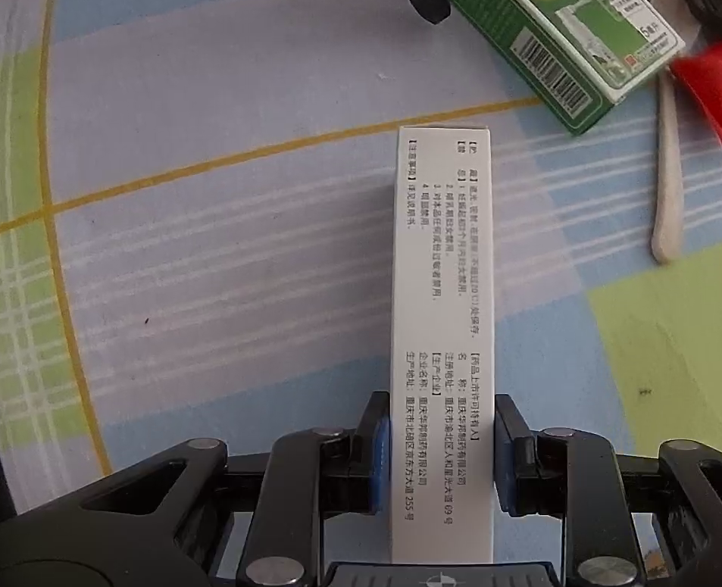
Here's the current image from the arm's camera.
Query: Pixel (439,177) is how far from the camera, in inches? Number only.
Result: 4.8
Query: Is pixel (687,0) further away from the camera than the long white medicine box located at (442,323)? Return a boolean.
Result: true
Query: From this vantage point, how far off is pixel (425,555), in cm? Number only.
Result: 11.2
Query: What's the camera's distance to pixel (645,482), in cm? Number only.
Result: 8.0
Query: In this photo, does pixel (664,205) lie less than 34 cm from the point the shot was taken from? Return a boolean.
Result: true
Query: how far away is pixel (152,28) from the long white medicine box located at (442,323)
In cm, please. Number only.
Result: 14.1
